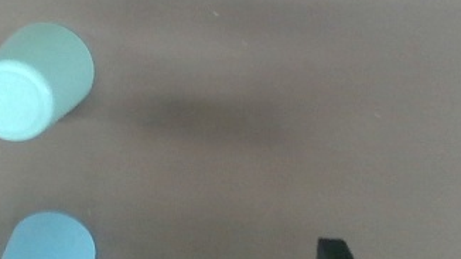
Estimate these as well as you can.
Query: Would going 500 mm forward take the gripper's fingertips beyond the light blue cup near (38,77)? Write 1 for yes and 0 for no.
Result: 1
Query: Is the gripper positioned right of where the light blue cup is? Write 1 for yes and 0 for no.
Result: 1
